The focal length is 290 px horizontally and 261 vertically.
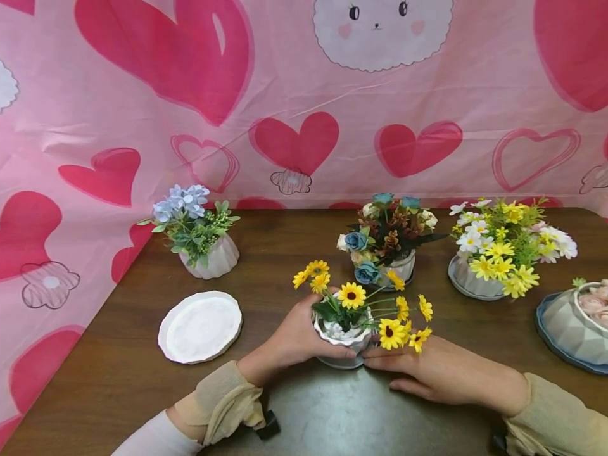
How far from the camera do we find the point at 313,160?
56.9 centimetres

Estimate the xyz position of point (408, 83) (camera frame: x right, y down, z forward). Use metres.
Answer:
(0.157, -0.242, 0.431)

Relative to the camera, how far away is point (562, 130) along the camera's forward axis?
47.4cm

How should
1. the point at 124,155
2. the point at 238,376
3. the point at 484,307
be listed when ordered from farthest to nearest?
the point at 124,155 → the point at 484,307 → the point at 238,376

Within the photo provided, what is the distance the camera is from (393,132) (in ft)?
1.658

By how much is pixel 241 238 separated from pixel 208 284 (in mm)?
137

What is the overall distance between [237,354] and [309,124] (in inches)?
17.34

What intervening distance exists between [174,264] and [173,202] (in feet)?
0.646

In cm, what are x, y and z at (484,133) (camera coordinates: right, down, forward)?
(31.7, -18.5, 49.2)

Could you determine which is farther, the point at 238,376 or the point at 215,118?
the point at 215,118

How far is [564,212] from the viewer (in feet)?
1.966

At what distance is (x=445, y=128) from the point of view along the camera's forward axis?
49.4 cm

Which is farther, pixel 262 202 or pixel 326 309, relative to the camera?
pixel 262 202

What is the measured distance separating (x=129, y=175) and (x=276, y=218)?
311mm

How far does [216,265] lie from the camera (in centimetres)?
57.8

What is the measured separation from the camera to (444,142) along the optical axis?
51.6 centimetres

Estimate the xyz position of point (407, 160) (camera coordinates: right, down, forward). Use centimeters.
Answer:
(19.9, -14.4, 55.2)

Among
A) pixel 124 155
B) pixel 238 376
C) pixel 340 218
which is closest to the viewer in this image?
pixel 238 376

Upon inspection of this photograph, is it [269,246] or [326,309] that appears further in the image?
[269,246]

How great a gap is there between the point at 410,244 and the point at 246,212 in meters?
0.424

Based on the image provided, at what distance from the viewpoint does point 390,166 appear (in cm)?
56.4

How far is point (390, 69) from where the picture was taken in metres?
0.418

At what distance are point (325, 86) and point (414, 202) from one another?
239mm
